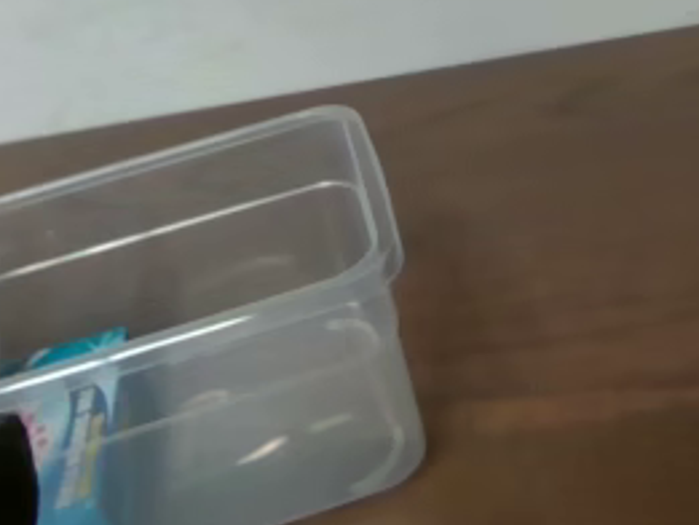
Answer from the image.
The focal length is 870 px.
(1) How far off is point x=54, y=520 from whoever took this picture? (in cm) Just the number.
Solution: 30.2
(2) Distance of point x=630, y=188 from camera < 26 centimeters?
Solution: No.
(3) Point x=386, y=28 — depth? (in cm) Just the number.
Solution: 60.1
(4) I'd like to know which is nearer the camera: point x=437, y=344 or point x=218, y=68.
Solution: point x=437, y=344
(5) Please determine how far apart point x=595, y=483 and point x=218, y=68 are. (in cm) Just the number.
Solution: 44.0
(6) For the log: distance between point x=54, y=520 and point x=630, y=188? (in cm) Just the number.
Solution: 29.5
